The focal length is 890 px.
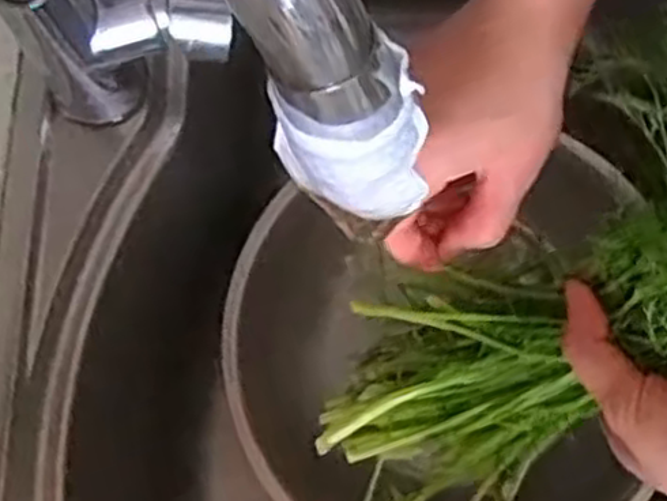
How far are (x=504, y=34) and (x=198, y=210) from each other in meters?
0.307

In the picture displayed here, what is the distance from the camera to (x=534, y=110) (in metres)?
0.364

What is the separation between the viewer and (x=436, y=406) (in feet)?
1.351

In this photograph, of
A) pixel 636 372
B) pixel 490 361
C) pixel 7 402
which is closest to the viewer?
pixel 636 372

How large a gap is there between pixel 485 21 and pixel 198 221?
0.301 meters

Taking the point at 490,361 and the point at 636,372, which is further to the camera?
the point at 490,361

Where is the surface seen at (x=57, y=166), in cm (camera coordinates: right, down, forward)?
(-14.4, -4.6, 48.6)

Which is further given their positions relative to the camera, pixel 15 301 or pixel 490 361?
pixel 15 301

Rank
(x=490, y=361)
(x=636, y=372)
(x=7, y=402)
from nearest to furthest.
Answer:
(x=636, y=372) < (x=490, y=361) < (x=7, y=402)

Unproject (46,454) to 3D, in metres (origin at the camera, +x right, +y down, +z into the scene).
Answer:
(-0.137, 0.097, 0.465)

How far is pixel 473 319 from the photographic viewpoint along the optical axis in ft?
1.291

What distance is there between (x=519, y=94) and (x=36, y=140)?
265 millimetres

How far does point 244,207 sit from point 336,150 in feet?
1.359

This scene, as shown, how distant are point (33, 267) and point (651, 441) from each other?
31.6 centimetres

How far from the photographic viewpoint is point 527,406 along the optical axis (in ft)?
1.271

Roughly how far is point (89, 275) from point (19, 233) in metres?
0.041

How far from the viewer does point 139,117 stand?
48.5cm

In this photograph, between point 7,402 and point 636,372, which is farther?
point 7,402

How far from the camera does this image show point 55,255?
0.480 metres

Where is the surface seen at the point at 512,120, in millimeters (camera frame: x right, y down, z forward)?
(75, -54, 364)

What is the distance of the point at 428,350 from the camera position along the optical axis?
0.417 m

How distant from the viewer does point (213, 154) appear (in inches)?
23.54

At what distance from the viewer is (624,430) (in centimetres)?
33.9
